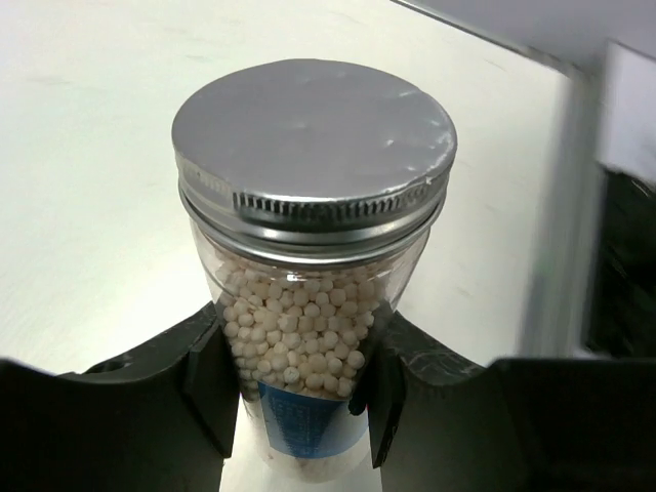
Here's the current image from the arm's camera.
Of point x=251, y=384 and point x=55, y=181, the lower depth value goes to point x=251, y=384.
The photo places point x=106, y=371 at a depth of 3in.
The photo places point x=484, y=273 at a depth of 14in.
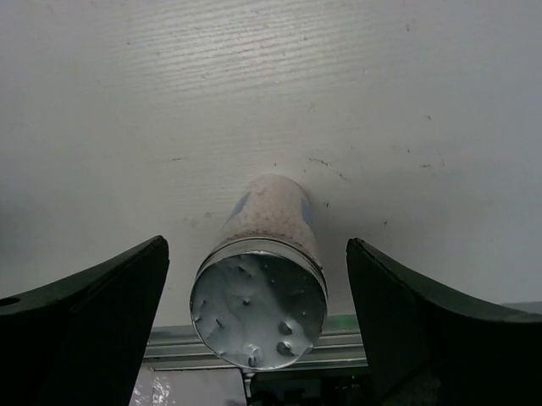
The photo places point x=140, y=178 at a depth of 11in.
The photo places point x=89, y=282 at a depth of 4in.
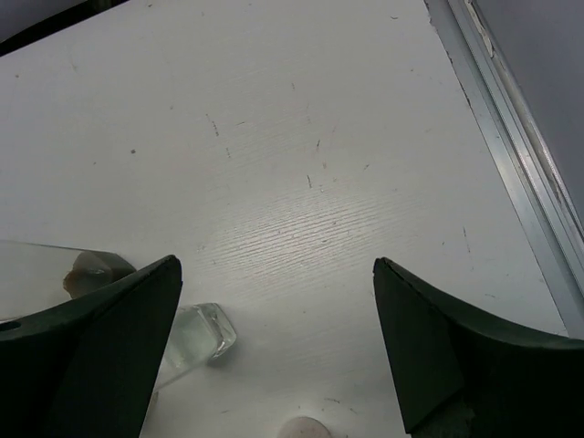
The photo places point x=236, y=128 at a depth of 17in.
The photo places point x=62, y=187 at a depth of 18in.
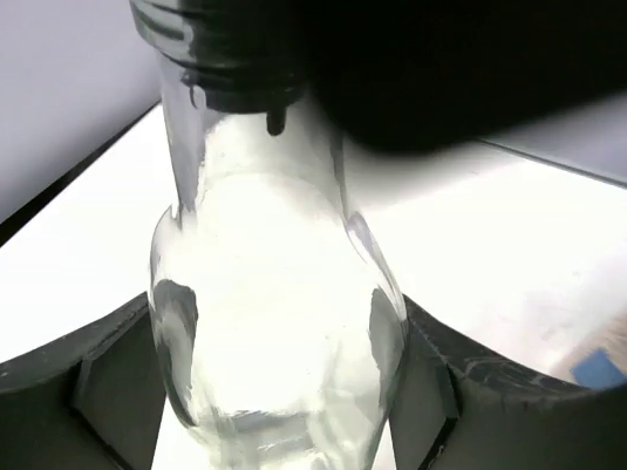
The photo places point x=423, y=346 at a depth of 4in.
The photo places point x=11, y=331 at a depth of 17in.
